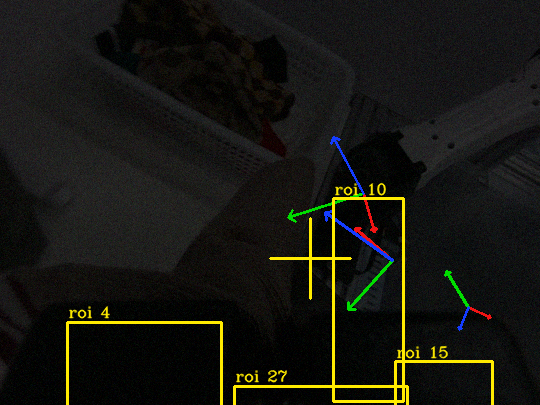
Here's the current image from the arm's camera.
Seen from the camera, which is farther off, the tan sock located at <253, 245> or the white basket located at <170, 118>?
the white basket
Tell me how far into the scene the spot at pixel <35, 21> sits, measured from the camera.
around 49.0 cm
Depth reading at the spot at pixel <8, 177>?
around 24.8 cm
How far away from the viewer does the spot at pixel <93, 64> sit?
around 35.7 cm
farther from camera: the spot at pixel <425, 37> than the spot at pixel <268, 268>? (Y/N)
Y
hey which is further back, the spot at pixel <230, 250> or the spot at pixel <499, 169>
the spot at pixel <499, 169>
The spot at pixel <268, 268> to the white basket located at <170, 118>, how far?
around 37.0 cm
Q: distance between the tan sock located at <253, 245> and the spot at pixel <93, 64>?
around 37.1 cm
